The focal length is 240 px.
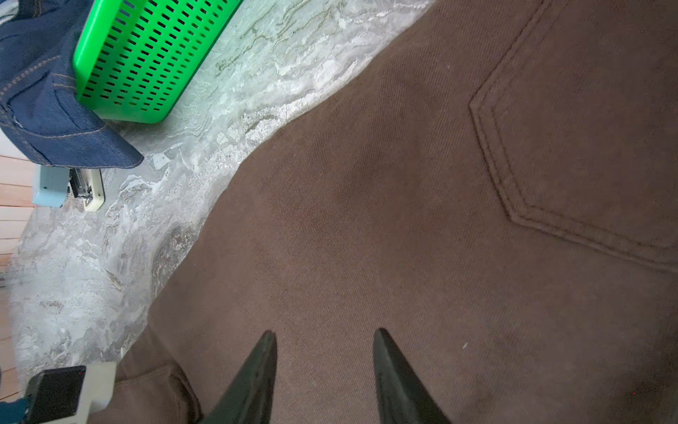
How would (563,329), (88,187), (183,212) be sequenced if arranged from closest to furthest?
(563,329), (183,212), (88,187)

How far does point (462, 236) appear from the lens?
132 millimetres

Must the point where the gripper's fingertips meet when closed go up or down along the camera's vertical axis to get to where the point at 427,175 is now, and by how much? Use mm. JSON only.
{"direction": "up", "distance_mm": 69}

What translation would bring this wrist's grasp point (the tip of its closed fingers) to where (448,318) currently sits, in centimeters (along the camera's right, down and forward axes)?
(7.4, 0.9, 4.3)

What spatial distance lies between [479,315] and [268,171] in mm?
159

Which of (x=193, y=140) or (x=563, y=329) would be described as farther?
(x=193, y=140)

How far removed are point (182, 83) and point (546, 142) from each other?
12.34 inches

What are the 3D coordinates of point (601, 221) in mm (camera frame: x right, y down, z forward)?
(125, 5, 106)

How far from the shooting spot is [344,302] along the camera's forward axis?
0.164 meters

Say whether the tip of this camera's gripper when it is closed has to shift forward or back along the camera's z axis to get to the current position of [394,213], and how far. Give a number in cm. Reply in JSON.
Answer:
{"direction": "forward", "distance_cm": 5.4}

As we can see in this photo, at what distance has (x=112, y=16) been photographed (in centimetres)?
15.9

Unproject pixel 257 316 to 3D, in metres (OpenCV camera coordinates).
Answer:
(-0.055, 0.085, 0.199)

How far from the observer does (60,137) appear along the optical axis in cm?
19.6

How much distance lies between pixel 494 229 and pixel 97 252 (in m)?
0.503

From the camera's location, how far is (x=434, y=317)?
14.0 cm

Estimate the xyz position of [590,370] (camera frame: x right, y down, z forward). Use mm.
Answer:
(122, 69, 108)

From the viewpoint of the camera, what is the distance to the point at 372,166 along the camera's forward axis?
15.1cm

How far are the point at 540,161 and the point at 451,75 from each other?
0.062m

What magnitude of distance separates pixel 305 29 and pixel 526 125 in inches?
6.85

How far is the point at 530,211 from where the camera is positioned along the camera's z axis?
0.118 meters

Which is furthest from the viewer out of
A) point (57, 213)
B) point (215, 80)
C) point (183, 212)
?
point (57, 213)

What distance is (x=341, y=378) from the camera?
170mm

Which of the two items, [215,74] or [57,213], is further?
[57,213]

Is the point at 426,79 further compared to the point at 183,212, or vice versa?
the point at 183,212

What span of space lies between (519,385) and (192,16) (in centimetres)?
33.5

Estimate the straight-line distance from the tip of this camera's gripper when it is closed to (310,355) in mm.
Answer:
99

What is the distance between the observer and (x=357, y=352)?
163 millimetres
